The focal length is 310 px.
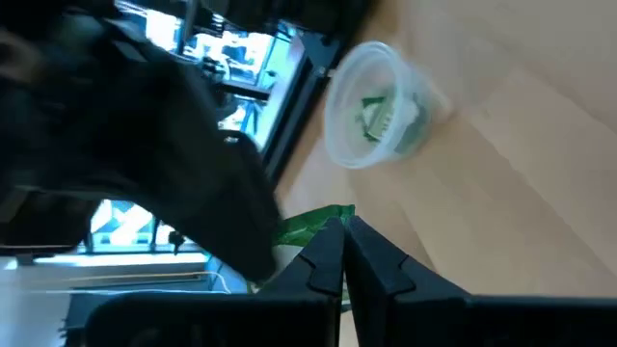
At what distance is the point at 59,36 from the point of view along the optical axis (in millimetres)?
91

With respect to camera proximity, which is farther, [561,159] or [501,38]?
[501,38]

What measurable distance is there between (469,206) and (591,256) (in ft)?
0.24

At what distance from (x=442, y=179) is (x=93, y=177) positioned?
0.736 feet

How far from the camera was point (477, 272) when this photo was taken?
212mm

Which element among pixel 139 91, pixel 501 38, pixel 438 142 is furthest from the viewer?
pixel 438 142

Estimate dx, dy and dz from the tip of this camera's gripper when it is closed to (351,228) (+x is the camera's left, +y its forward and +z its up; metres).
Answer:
(-0.002, -0.018, 0.004)

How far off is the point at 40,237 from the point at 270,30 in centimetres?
29.5

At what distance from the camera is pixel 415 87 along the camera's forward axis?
10.59 inches

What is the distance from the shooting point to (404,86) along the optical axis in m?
0.22

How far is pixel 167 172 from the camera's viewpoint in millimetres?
108

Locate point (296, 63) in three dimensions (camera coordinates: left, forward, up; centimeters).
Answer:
(2.1, 44.7, 16.3)

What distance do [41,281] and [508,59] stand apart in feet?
16.43

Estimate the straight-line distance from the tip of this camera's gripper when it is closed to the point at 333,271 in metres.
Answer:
0.04

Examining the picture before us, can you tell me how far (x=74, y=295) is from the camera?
12.235 ft

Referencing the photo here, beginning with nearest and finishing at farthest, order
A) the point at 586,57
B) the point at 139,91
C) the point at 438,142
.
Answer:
1. the point at 139,91
2. the point at 586,57
3. the point at 438,142

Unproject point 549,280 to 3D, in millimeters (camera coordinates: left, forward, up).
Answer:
(-134, 174, -59)

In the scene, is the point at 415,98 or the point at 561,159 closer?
the point at 561,159

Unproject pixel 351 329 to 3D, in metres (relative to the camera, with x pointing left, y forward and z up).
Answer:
(-0.043, 0.332, -0.163)

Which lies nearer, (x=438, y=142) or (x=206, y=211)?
(x=206, y=211)

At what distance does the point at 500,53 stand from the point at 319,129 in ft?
0.82

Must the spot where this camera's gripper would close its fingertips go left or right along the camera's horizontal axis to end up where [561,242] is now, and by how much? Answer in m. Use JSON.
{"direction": "right", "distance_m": 0.128}

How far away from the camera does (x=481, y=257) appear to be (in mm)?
210

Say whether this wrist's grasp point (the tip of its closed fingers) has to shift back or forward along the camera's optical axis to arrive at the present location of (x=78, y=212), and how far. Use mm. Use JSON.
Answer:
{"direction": "forward", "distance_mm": 40}

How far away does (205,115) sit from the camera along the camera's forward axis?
108 mm

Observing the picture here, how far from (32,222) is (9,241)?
0.01m

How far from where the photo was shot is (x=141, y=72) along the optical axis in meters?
0.10
